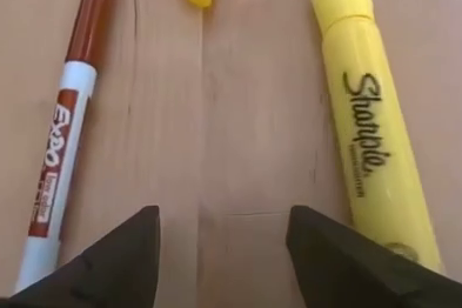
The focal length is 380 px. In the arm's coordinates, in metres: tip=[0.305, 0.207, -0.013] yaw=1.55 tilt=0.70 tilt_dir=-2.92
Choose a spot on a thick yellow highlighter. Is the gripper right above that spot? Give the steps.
Thick yellow highlighter: pixel (370, 120)
Where the gripper would land: (230, 223)
Offset right in the image ≈ 0.038 m
Offset up in the image ≈ 0.023 m
Image right, in the arm's axes = (cos(yaw), sin(yaw)) = (cos(1.55), sin(1.55)) = (0.021, 1.000)
Image up, in the arm's axes = (-sin(yaw), cos(yaw)) = (-1.000, 0.021)
Move = offset right * image right + offset up * image up = 0.038 * (0.021, 1.000) + 0.023 * (-1.000, 0.021) = (-0.022, 0.038) m
Target = tip + move = (0.305, 0.207) + (-0.022, 0.038) = (0.283, 0.245) m
Length of the move = sqrt((-0.022)^2 + 0.038^2) = 0.044 m
Lined up (within 0.02 m)? 0.044 >= 0.02, so no
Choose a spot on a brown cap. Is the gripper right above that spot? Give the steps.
Brown cap: pixel (92, 12)
Where the gripper would land: (230, 223)
Offset right in the image ≈ -0.046 m
Offset up in the image ≈ 0.074 m
Image right, in the arm's axes = (cos(yaw), sin(yaw)) = (cos(1.55), sin(1.55)) = (0.021, 1.000)
Image up, in the arm's axes = (-sin(yaw), cos(yaw)) = (-1.000, 0.021)
Move = offset right * image right + offset up * image up = -0.046 * (0.021, 1.000) + 0.074 * (-1.000, 0.021) = (-0.075, -0.044) m
Target = tip + move = (0.305, 0.207) + (-0.075, -0.044) = (0.230, 0.163) m
Length of the move = sqrt((-0.075)^2 + (-0.044)^2) = 0.087 m
Lined up (within 0.02 m)? 0.087 >= 0.02, so no
